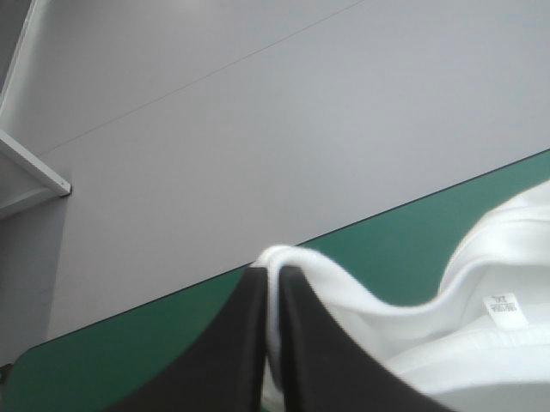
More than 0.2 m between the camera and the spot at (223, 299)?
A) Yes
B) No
A) Yes
